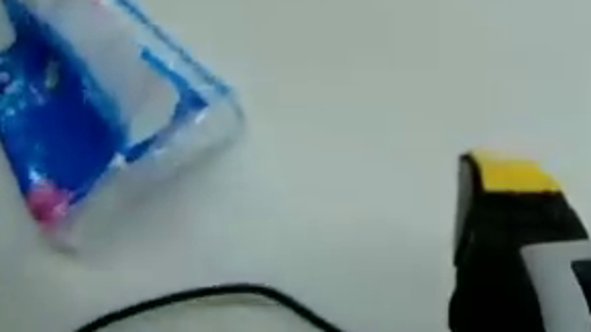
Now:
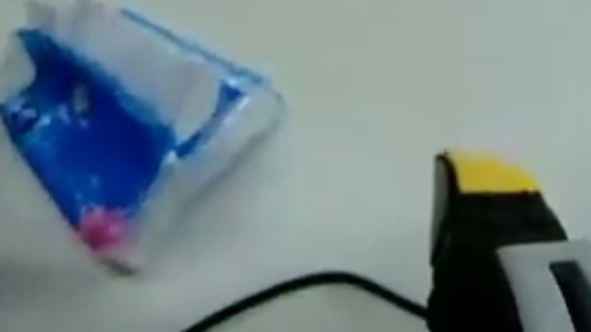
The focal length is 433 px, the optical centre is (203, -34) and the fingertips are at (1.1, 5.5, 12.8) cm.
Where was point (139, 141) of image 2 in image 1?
[97, 131]
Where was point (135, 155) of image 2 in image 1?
[92, 143]
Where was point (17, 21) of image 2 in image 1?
out of view
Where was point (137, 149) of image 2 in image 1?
[95, 138]
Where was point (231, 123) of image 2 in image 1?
[184, 135]
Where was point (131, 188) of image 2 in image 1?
[83, 174]
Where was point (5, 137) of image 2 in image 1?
out of view
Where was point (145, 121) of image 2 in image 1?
[104, 114]
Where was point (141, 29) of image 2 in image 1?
[123, 15]
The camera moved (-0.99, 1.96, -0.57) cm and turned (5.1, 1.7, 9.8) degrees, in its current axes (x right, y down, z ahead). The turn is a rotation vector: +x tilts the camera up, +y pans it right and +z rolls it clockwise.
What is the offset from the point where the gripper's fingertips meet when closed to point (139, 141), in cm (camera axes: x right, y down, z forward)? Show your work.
Match in image 1: (97, 131)
Lens distortion: significant, but it mostly cancels in the depth
Without the rotation = (97, 131) rotated by (-5.1, -1.7, -9.8) degrees = (113, 196)
Shift in y = 196 - 141 = 55 px
Pixels from centre = 196 - (-34) = 230 px
Depth = (focal length * move down - pixels from centre * move ahead) / shift = (433 * 1.96 - 230 * (-0.57)) / 55 = (848.68 - (-131.1)) / 55 = 979.78 / 55 = 17.8 cm
Right of the camera ≈ -2.8 cm
Down from the camera ≈ 7.7 cm
From the fingertips = (right, down, depth) - fingertips = (-2.8, 7.7, 17.8) - (1.1, 5.5, 12.8) = (-3.9, 2.2, 5.0) cm
If I closed now, would that point be between the fingertips? no
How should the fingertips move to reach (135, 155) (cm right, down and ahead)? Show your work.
Match in image 1: (92, 143)
Lens distortion: significant, but it mostly cancels in the depth
Without the rotation = (92, 143) rotated by (-5.1, -1.7, -9.8) degrees = (110, 210)
Shift in y = 210 - 155 = 55 px
Pixels from centre = 210 - (-34) = 244 px
Depth = (focal length * move down - pixels from centre * move ahead) / shift = (433 * 1.96 - 244 * (-0.57)) / 55 = (848.68 - (-139.08)) / 55 = 987.76 / 55 = 18.0 cm
Right of the camera ≈ -3.1 cm
Down from the camera ≈ 8.5 cm
From the fingertips = (right, down, depth) - fingertips = (-3.1, 8.5, 18.0) - (1.1, 5.5, 12.8) = (-4.2, 3.0, 5.2) cm
If I closed now, would that point be between the fingertips? no
